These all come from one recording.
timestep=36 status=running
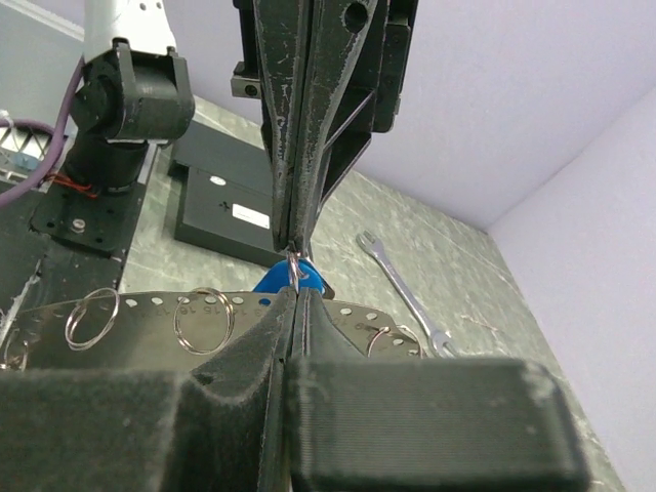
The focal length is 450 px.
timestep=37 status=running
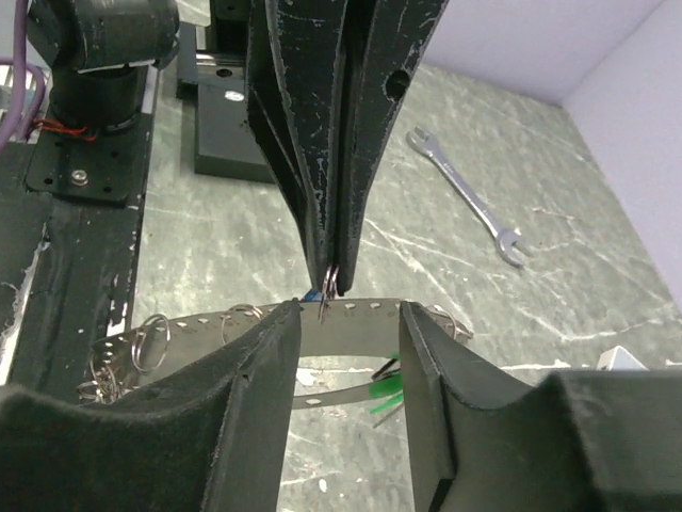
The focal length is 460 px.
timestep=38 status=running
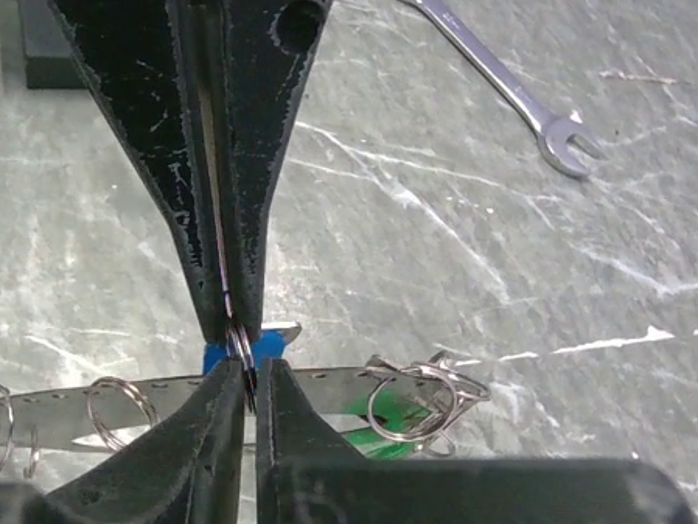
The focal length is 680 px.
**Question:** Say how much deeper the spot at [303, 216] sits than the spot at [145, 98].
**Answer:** approx. 12 inches

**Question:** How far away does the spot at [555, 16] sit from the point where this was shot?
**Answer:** approx. 23 inches

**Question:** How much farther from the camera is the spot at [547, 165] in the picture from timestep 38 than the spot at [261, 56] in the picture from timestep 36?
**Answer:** 14 inches

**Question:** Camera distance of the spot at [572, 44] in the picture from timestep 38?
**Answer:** approx. 23 inches

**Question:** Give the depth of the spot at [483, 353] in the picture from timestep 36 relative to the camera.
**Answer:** approx. 26 inches

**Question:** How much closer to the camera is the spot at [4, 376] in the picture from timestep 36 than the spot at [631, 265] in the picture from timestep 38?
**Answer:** 18 inches

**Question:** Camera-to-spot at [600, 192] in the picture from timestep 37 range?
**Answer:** approx. 29 inches

